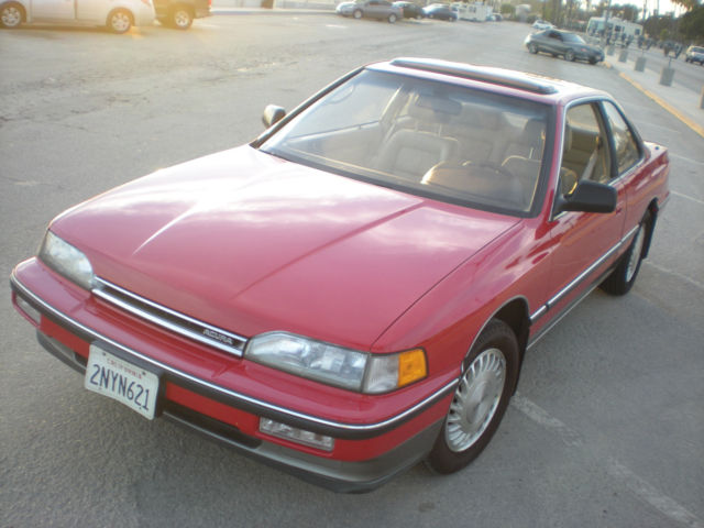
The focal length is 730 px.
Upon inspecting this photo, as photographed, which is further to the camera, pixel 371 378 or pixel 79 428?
pixel 79 428

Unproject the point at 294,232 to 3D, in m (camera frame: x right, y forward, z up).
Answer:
(-0.23, 2.92, 0.13)

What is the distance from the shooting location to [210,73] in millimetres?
14055

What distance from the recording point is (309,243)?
284 centimetres

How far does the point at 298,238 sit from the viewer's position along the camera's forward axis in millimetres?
2871

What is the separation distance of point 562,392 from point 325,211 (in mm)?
1736

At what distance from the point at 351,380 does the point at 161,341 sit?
0.70 metres

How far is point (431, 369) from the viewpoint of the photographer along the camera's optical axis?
254 cm

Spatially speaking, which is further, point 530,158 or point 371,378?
point 530,158

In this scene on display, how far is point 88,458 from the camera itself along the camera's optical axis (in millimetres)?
2840

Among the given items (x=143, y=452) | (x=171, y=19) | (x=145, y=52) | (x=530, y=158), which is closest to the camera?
(x=143, y=452)

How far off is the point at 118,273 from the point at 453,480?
1588 millimetres

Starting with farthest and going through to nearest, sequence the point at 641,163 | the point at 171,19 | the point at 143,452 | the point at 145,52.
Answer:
the point at 171,19, the point at 145,52, the point at 641,163, the point at 143,452

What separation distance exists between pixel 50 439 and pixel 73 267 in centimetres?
70

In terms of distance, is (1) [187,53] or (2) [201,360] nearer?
(2) [201,360]

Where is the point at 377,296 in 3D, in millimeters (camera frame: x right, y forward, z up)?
(90, 2547, -113)

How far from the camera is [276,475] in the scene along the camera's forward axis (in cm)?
288

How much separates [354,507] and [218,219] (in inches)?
49.7

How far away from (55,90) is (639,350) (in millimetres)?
8960

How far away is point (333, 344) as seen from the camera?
238 centimetres

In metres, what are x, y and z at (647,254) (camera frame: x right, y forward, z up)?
(2.39, 5.91, 0.08)

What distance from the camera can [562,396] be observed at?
153 inches

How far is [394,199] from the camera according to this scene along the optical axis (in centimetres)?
340
